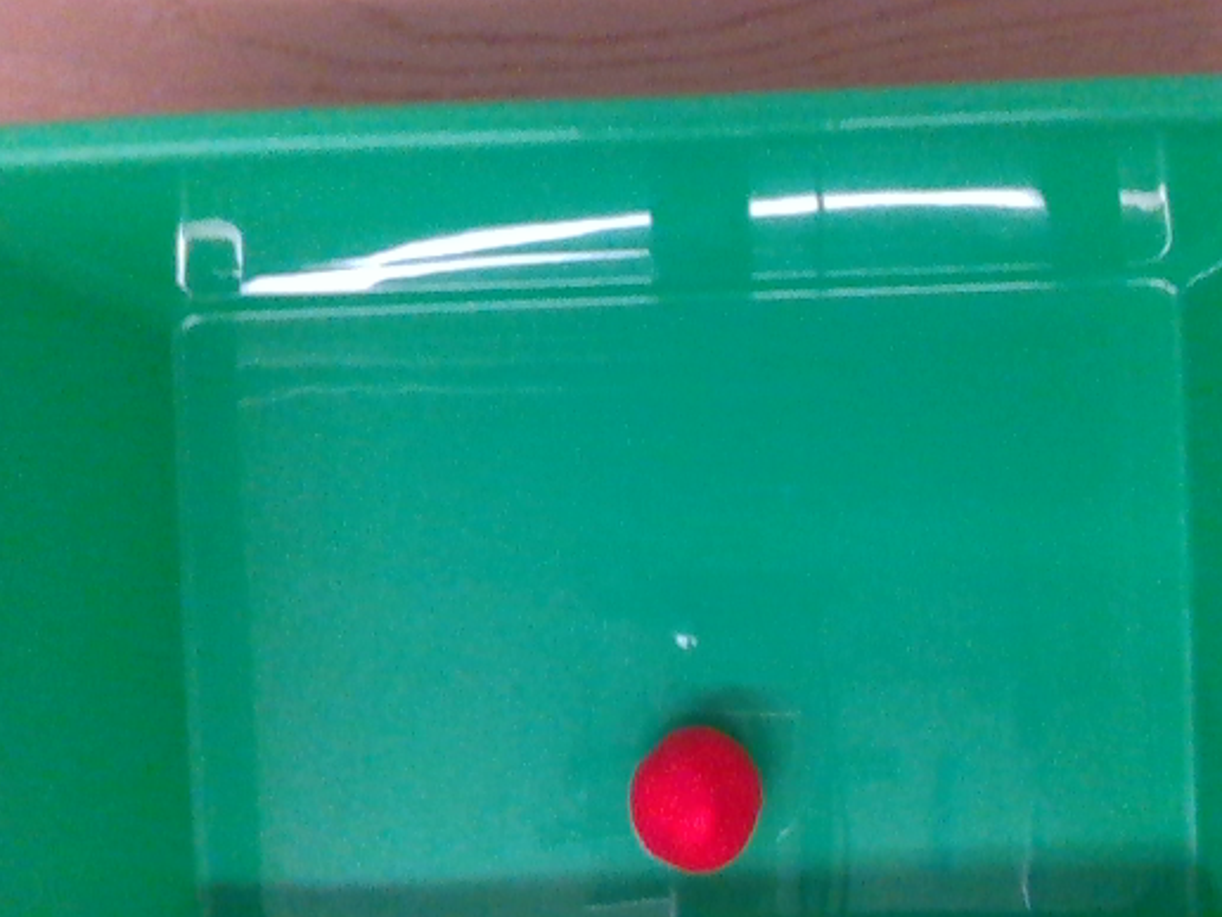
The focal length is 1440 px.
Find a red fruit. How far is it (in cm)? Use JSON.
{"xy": [695, 792], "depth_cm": 31.4}
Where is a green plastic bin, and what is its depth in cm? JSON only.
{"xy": [962, 444], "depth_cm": 32.5}
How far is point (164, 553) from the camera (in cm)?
32.3
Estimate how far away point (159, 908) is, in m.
0.320
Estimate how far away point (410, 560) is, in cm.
32.9
